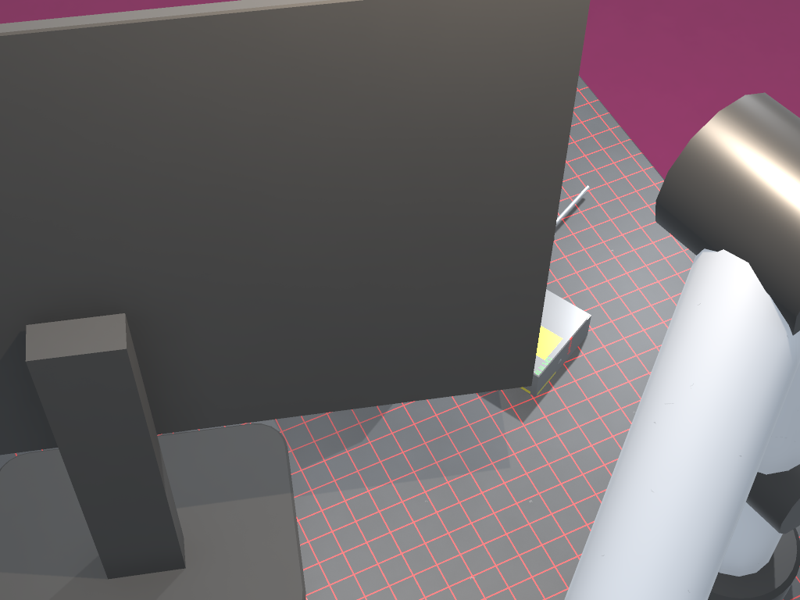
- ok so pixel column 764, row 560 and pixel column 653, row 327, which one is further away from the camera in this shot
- pixel column 653, row 327
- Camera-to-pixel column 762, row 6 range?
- approx. 2488 mm
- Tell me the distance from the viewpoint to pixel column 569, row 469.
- approx. 1012 mm
